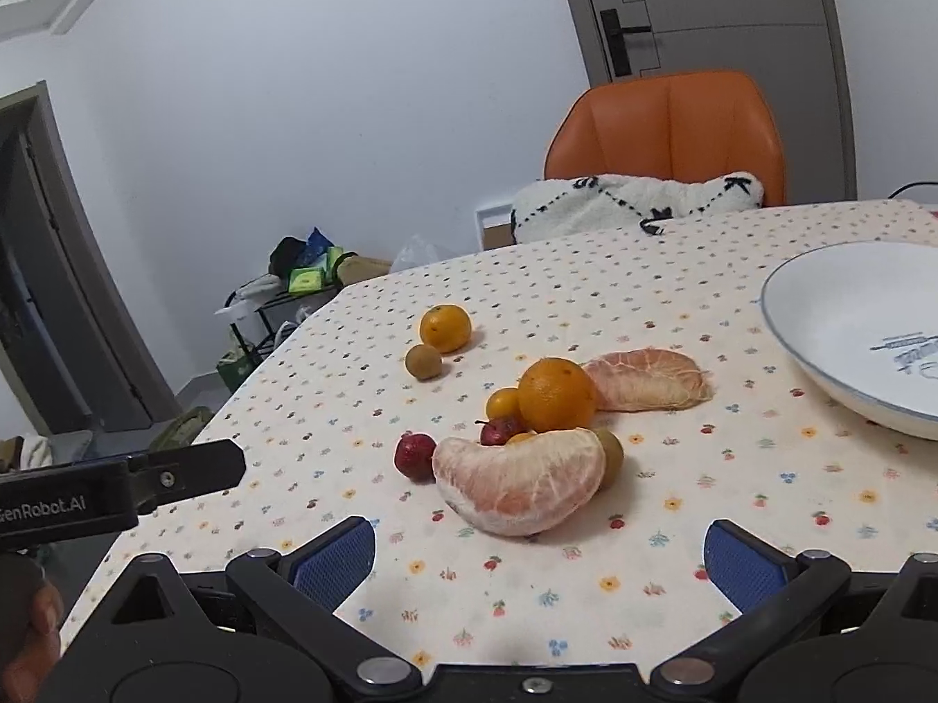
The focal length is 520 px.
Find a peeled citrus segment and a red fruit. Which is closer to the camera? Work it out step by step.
Peeled citrus segment: at (516, 489), depth ~ 20.5 cm
Red fruit: at (416, 448), depth ~ 25.5 cm
Depths: 20.5 < 25.5
Answer: peeled citrus segment
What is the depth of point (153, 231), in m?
1.830
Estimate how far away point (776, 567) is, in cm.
9.2
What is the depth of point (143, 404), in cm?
220.1
